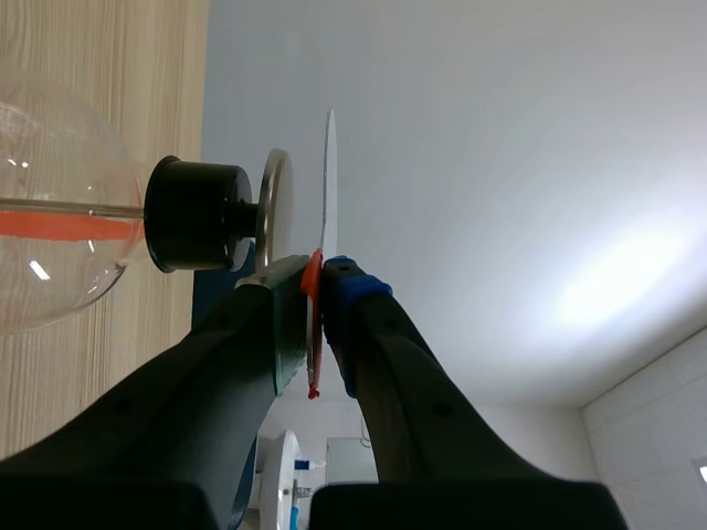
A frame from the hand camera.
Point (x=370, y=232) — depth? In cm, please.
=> Maybe 135.8cm.
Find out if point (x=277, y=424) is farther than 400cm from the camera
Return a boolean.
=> False
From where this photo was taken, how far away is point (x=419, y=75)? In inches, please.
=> About 36.5in from the camera.
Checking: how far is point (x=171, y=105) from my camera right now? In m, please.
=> Roughly 0.423m.
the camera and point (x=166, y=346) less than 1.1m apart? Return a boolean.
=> True
